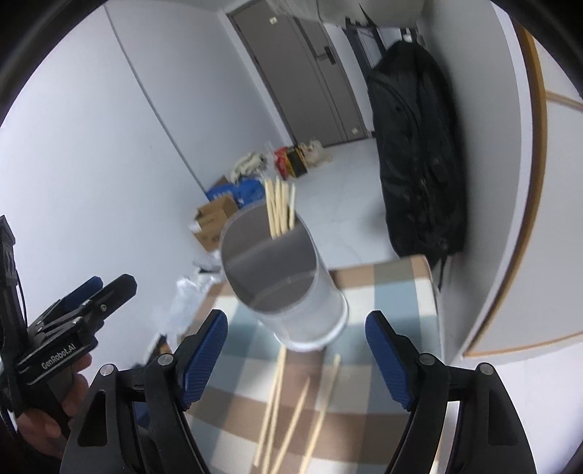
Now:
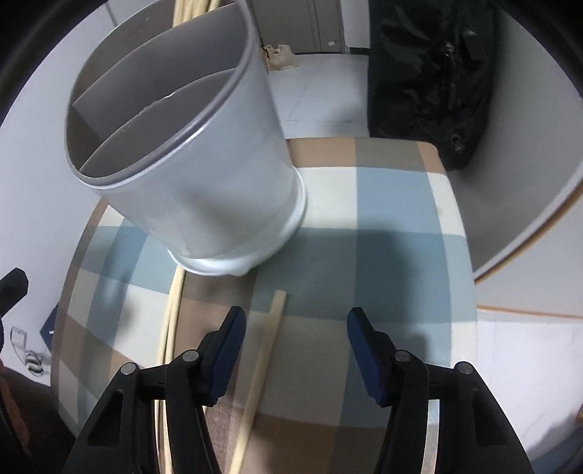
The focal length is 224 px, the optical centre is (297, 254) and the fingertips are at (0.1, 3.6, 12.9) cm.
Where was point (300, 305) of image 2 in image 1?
[347, 360]
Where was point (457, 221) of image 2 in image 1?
[431, 307]
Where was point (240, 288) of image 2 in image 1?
[317, 356]
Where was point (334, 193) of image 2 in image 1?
[362, 302]
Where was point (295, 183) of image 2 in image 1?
[341, 301]
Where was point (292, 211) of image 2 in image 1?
[341, 316]
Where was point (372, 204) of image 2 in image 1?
[382, 306]
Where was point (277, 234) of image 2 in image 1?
[335, 330]
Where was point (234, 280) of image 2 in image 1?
[314, 354]
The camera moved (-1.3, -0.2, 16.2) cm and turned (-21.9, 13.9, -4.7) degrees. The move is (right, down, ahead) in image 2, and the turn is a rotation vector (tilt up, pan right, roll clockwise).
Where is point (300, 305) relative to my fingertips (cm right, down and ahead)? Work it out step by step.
Same point in image 1: (347, 360)
Lens distortion: too large to triangulate
Estimated depth ≈ 13.1 cm
Right of the camera = (x − centre x) × depth / focal length = (300 − 297) × 13.1 / 224 = 0.2 cm
Down from the camera = (y − centre y) × depth / focal length = (305 − 254) × 13.1 / 224 = 3.0 cm
From the fingertips = (right, down, depth) − fingertips = (0.2, 3.0, 13.1) − (0.1, 3.6, 12.9) = (0.1, -0.6, 0.2) cm
If I closed now, would that point be between the fingertips? yes
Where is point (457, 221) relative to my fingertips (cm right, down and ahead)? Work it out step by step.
Same point in image 1: (431, 307)
Lens distortion: large, but it mostly cancels out here
Corrected for the turn = (431, 307) rotated by (21.9, -13.9, 4.7) degrees = (362, 226)
Parallax in x = 362 − 457 = -95 px
Pixels from centre = 362 − 297 = 65 px
Depth = (focal length × move right − pixels from centre × move ahead) / parallax = (224 × (-1.3) − 65 × 16.2) / (-95) = (-291.2 − 1053) / (-95) = -1344.2 / (-95) = 14.1 cm
Right of the camera ≈ 12.4 cm
Down from the camera ≈ -2.5 cm
From the fingertips = (right, down, depth) − fingertips = (12.4, -2.5, 14.1) − (0.1, 3.6, 12.9) = (12.3, -6.1, 1.2) cm
If I closed now, would that point be between the fingertips? no
